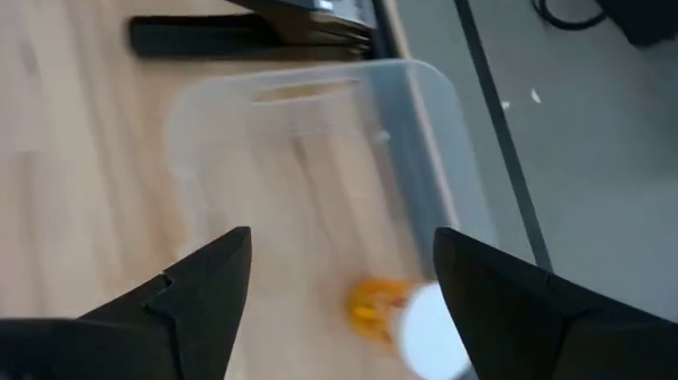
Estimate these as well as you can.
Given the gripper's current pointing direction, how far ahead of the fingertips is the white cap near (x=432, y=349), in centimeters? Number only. 3.6
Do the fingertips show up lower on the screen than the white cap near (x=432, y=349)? no
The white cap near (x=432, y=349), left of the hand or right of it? right
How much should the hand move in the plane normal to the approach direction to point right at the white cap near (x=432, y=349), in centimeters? right: 4.4, then down: 8.0
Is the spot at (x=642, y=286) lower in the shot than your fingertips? yes
